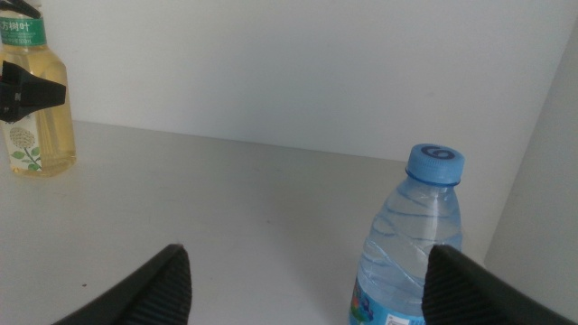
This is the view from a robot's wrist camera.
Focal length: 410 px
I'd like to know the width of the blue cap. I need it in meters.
0.030 m
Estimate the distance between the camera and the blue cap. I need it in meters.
0.232 m
